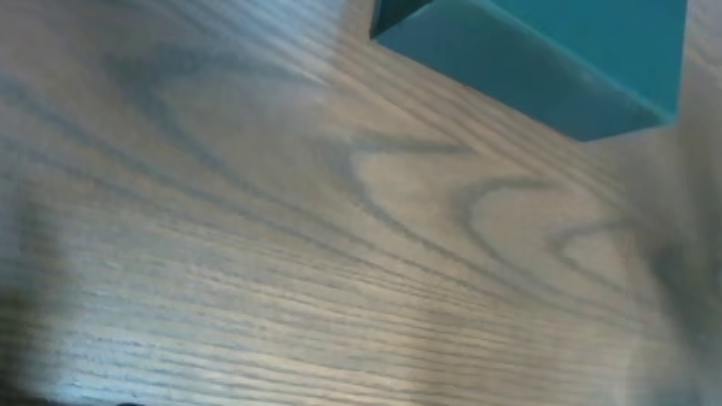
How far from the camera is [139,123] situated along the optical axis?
0.923 feet

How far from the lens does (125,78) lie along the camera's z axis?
0.920 ft

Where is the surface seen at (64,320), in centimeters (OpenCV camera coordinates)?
(-13.2, 5.3, 25.8)

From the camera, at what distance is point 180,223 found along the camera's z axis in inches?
11.26

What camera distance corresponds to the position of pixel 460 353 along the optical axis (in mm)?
365

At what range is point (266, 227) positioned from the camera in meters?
0.308

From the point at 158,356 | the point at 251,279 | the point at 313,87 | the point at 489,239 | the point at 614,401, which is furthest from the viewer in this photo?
the point at 614,401

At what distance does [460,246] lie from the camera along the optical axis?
1.221ft

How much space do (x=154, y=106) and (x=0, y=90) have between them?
62mm

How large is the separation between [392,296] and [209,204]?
12.2 centimetres

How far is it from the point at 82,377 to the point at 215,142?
128mm

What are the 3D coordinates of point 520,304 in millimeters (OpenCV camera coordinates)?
(116, 74, 395)

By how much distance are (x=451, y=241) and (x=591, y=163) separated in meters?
0.161

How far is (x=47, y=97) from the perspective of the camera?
0.264m

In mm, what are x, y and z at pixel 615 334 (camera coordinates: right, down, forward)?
(213, 110, 447)

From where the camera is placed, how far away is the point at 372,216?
13.41 inches

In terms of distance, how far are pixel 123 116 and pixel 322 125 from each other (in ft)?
0.341

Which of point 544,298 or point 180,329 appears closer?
point 180,329

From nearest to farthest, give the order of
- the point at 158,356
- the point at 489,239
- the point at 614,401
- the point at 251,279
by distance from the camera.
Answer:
the point at 158,356 < the point at 251,279 < the point at 489,239 < the point at 614,401

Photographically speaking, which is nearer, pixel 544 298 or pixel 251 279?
pixel 251 279

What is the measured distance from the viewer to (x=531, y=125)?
1.363ft

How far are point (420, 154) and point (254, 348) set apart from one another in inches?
6.18

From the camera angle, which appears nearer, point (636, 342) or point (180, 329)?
point (180, 329)
